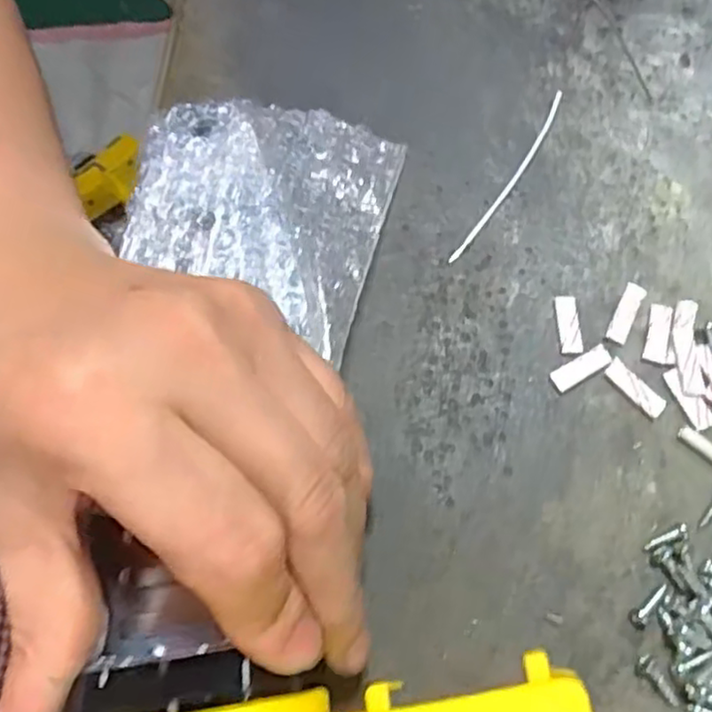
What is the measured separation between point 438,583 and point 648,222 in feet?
0.46

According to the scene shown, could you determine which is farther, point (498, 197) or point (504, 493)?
point (498, 197)

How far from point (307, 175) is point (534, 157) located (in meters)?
0.08

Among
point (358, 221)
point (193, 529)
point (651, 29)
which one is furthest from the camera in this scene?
point (651, 29)

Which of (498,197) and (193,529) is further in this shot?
(498,197)

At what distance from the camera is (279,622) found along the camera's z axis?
0.476 ft

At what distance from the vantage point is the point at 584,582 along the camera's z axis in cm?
18.9

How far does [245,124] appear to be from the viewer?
0.23 metres

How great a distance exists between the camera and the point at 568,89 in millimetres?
239

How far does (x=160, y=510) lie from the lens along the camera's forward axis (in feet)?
0.41

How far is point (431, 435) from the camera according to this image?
0.679 ft

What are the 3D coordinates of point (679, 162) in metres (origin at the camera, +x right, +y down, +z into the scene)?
(0.120, -0.071, 0.227)

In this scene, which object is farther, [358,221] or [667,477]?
[358,221]

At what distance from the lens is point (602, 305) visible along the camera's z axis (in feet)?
0.70

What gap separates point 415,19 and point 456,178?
7.6 cm

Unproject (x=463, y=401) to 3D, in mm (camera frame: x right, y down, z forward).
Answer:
(36, 14, 210)

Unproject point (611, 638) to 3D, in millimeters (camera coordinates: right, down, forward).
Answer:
(74, 80, 184)

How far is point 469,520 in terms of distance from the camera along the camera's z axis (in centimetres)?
19.8

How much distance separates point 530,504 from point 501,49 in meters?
0.17

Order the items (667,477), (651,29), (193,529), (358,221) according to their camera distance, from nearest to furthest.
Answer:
(193,529) < (667,477) < (358,221) < (651,29)

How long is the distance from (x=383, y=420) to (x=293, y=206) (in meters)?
0.07

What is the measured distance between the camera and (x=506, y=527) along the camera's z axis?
0.20m
